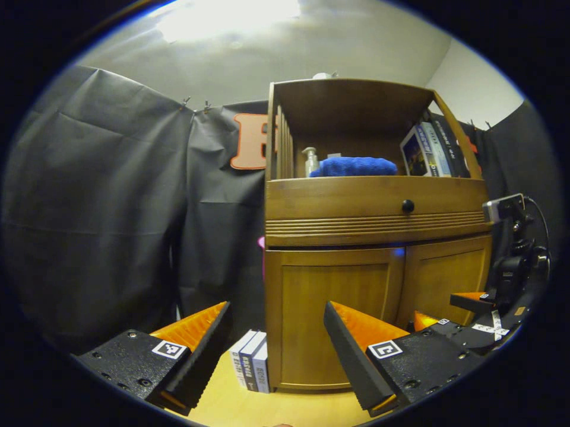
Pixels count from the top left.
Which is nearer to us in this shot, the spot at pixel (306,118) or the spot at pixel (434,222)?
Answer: The closer one is the spot at pixel (434,222).
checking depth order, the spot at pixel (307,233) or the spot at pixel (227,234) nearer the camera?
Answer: The spot at pixel (307,233) is closer.
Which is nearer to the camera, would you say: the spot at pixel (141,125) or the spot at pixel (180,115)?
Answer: The nearer one is the spot at pixel (141,125).
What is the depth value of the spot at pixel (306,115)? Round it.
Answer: Looks like 62 centimeters.
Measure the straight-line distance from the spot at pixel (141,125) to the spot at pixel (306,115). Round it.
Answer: About 60 centimeters.
